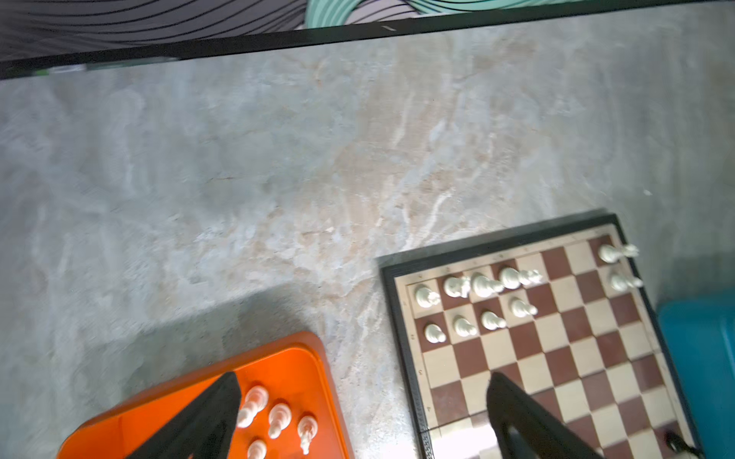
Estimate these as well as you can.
x, y, z in meters of the white pawn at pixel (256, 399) relative to the camera (x right, y down, z forward)?

[-0.094, 0.135, 0.229]

